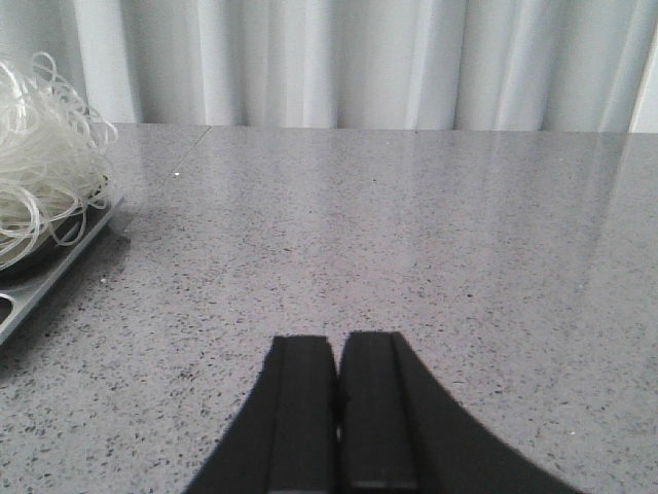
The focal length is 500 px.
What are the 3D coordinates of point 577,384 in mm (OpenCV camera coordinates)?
(121, 72, 246)

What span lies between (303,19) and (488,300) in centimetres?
46.2

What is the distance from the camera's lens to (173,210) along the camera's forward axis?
41.7 centimetres

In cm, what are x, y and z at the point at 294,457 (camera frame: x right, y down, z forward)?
(-0.4, 3.2, 7.2)

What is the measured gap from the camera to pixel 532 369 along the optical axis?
254mm

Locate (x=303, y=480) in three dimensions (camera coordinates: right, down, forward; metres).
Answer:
(-0.003, 0.033, 0.068)

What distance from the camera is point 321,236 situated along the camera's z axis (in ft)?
1.259

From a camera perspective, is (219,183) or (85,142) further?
(219,183)

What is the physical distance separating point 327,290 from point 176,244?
0.123 metres

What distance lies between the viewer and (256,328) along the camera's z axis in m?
0.278

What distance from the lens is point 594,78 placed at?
66.8 centimetres

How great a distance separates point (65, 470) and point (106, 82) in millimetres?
579

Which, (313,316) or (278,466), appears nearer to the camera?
(278,466)

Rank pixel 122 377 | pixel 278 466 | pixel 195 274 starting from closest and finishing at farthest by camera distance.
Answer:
pixel 278 466 < pixel 122 377 < pixel 195 274

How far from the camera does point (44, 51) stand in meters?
0.662

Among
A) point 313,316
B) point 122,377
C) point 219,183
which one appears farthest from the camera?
point 219,183

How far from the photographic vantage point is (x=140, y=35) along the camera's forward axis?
0.645 metres

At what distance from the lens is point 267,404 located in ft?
0.275

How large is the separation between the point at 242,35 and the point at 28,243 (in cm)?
44.9

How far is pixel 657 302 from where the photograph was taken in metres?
0.312

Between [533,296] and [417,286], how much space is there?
0.229ft

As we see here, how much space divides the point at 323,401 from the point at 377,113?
2.136ft

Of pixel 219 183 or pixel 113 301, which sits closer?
pixel 113 301
